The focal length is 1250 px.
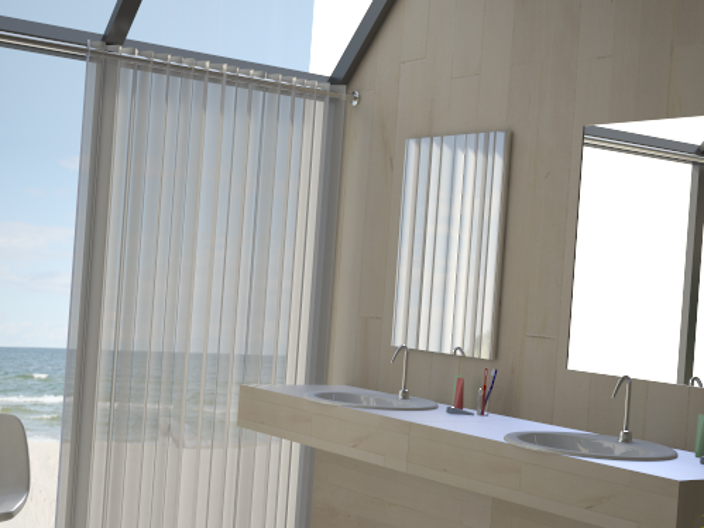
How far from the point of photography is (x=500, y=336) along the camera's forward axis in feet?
15.4

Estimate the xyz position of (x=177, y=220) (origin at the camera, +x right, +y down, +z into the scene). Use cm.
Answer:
(-72, -18, 517)

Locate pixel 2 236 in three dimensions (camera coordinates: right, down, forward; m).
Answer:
(-4.07, -0.32, 14.81)

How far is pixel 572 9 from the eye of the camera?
4.49m

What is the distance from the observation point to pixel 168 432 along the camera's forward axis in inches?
202

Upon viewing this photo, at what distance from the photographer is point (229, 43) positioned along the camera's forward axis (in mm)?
15583

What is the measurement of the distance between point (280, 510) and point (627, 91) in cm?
244

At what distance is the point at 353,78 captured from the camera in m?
5.66

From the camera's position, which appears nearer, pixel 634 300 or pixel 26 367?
pixel 634 300

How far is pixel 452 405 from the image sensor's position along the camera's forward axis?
194 inches

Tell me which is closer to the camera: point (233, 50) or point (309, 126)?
point (309, 126)

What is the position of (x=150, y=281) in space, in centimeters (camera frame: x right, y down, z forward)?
(-81, 7, 510)

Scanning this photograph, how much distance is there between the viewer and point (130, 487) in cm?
510

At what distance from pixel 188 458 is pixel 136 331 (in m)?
0.58

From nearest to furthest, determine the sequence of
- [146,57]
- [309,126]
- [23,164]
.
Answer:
[146,57] < [309,126] < [23,164]

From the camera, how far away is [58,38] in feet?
16.3

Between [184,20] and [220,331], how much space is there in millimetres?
10713

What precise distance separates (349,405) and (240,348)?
0.89 m

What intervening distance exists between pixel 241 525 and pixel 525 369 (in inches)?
61.8

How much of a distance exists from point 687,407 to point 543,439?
1.56ft

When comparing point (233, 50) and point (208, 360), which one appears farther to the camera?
point (233, 50)

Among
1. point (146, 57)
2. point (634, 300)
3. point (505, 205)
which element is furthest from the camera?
point (146, 57)

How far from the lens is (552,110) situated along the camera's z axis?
4548 mm
